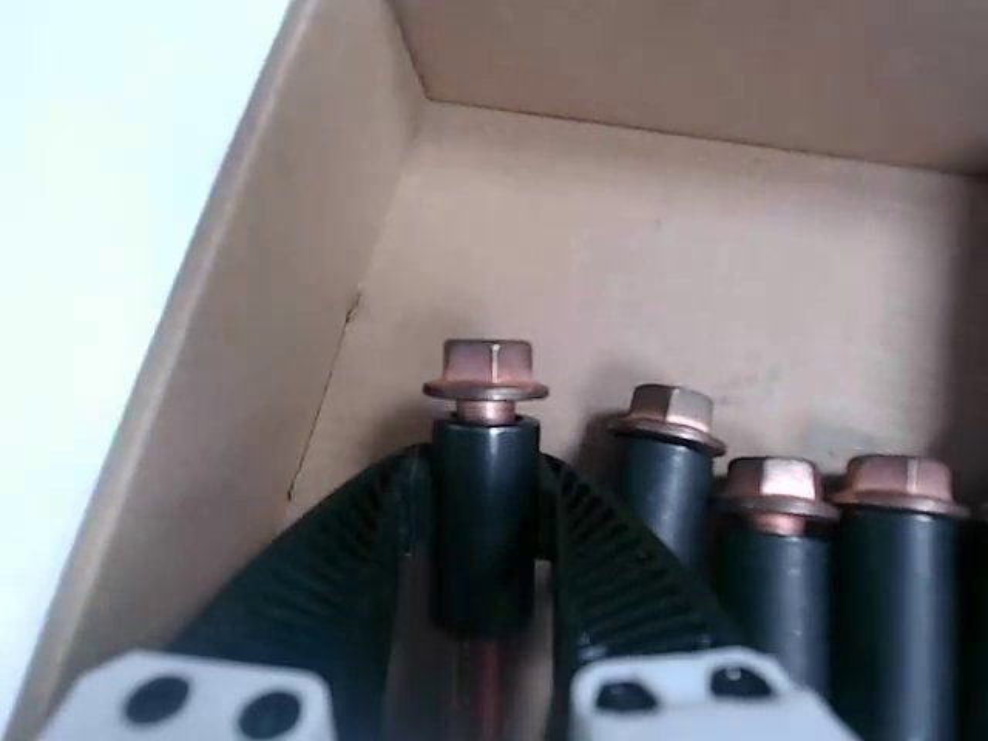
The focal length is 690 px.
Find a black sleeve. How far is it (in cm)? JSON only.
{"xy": [482, 533], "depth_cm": 12.1}
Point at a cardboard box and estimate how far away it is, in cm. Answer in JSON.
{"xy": [309, 324], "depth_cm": 14.8}
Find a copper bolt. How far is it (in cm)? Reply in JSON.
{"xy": [485, 371], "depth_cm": 12.4}
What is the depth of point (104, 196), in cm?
17.7
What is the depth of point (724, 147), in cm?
16.3
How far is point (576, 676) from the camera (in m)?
0.079
